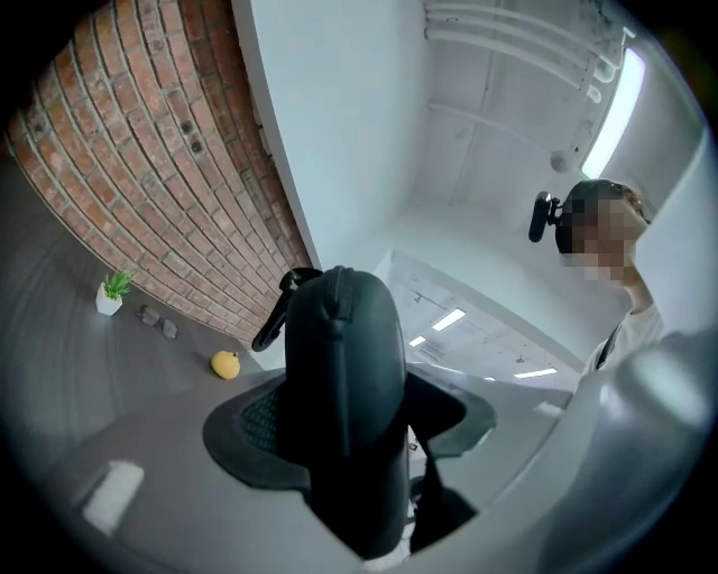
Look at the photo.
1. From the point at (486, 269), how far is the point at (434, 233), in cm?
66 cm
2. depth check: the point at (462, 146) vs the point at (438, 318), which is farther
the point at (438, 318)
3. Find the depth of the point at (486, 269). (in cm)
147 cm
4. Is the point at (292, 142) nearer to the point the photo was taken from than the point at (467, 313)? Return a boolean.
true
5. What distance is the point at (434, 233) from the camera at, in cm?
171 cm
